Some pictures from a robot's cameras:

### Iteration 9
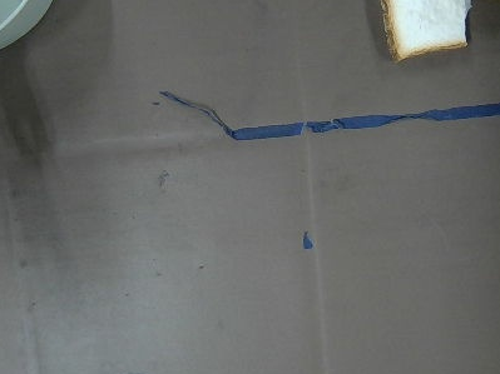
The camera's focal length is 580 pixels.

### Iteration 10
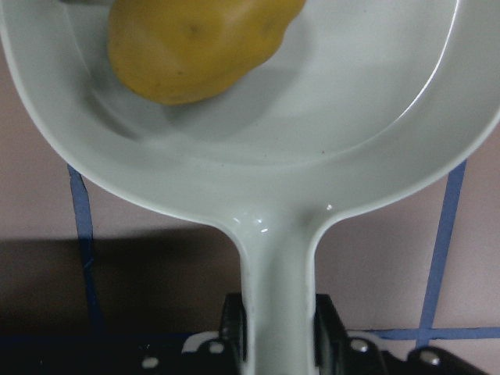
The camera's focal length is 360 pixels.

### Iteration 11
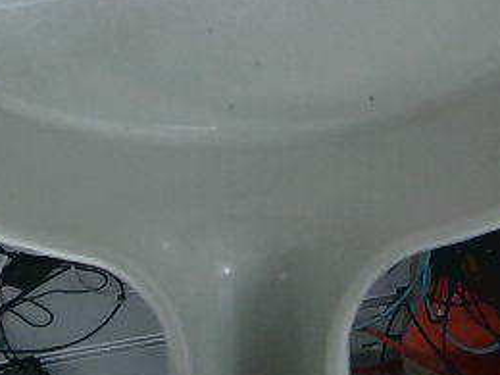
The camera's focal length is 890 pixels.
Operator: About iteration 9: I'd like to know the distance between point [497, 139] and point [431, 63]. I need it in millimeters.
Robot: 84 millimetres
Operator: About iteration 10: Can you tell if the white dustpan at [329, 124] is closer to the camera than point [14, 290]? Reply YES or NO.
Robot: YES
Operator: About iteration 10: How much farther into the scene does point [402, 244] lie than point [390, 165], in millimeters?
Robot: 83 millimetres
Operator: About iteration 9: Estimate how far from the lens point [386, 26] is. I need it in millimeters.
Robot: 461 millimetres
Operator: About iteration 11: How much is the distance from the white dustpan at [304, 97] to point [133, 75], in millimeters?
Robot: 39 millimetres
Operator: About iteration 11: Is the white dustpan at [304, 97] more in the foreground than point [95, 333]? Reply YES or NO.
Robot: YES
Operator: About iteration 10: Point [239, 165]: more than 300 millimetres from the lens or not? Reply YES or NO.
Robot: NO
